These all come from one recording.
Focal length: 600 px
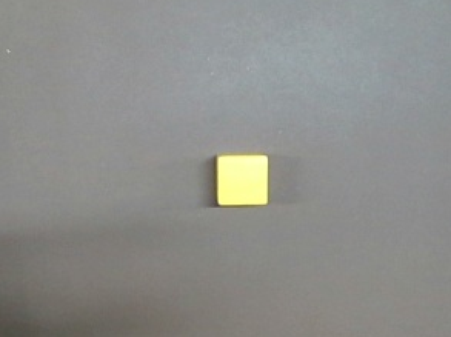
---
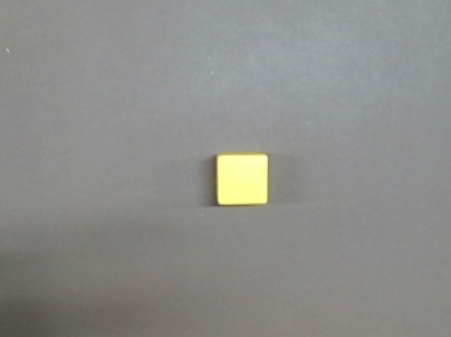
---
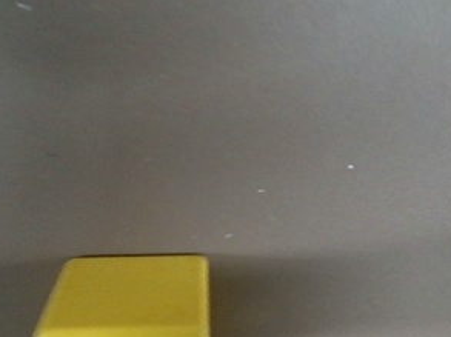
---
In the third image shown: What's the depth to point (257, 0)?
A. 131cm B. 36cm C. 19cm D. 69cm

C

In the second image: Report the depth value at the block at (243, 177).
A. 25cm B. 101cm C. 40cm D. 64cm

D

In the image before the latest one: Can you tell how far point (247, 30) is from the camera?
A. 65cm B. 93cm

A

